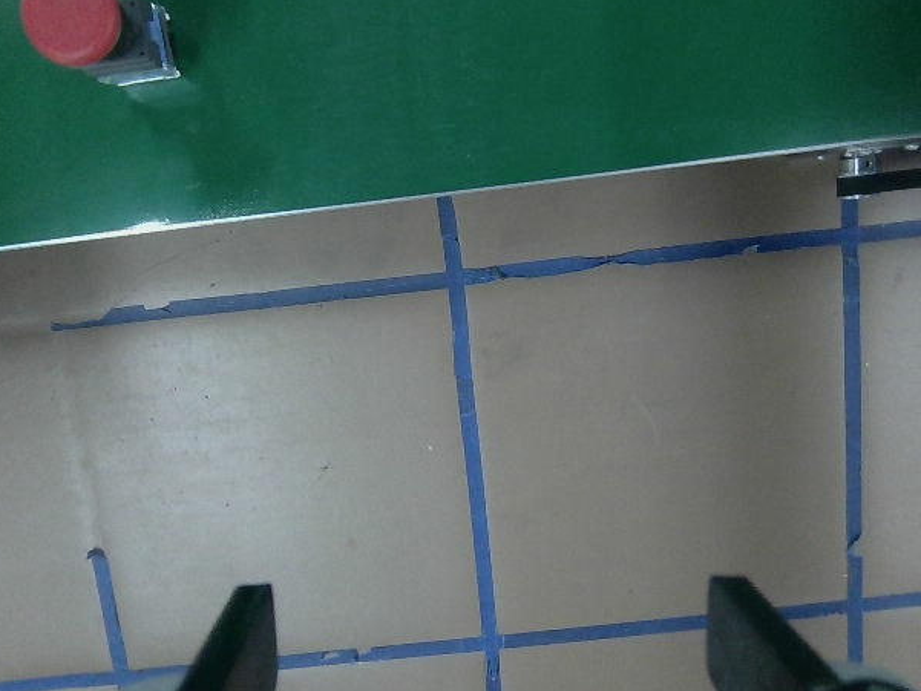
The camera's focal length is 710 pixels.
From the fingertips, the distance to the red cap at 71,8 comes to 28 cm.
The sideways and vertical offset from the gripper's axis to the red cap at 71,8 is 16 cm to the left and 18 cm up.
